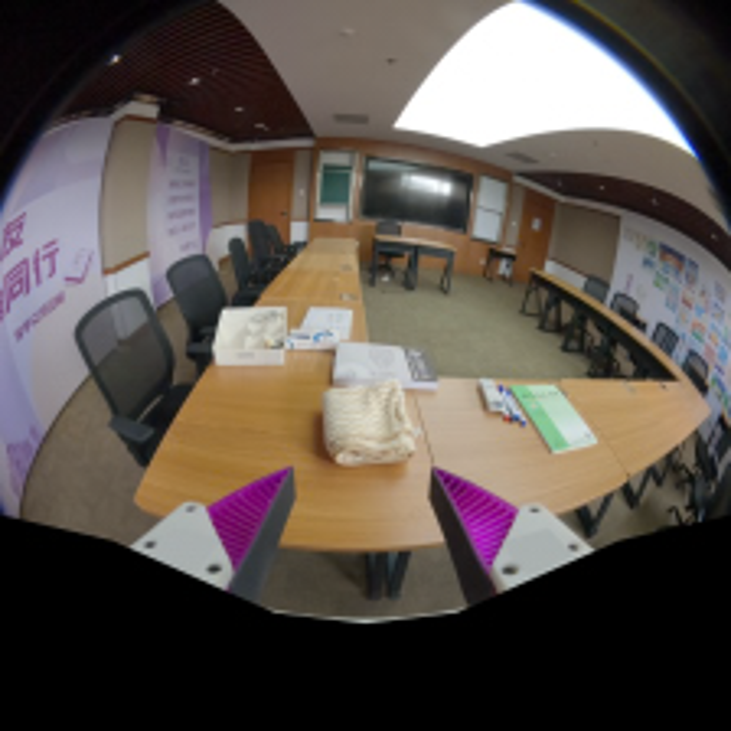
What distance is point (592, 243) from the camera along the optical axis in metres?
4.200

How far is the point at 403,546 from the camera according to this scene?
38.8 cm

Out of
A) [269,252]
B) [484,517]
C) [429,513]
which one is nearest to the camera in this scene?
[484,517]

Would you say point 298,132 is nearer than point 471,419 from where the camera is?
No

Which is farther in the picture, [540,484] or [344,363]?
[344,363]

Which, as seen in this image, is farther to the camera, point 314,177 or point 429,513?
point 314,177

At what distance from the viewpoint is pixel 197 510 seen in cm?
8.8

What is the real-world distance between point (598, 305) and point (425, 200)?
12.703 feet

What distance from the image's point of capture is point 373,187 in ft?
15.708

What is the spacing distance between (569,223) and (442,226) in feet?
11.027

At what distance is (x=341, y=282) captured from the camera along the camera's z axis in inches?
61.62

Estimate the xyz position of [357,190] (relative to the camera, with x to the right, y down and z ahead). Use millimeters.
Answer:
(-166, -3373, 4825)

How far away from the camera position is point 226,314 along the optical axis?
81.9cm

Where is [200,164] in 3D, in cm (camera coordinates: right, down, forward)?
(-252.5, -305.1, 294.2)

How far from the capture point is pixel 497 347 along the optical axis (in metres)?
2.862

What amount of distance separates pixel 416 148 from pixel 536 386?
5552 millimetres

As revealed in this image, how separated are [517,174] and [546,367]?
4.895 metres

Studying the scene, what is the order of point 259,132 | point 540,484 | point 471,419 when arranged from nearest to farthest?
point 540,484 < point 471,419 < point 259,132

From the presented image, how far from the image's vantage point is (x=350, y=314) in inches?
45.35

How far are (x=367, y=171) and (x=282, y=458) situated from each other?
5.640m

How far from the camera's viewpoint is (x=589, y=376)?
8.272 feet

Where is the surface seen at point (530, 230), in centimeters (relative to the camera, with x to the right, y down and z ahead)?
(390.1, -319.0, 539.3)

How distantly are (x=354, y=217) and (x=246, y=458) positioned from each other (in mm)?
5543
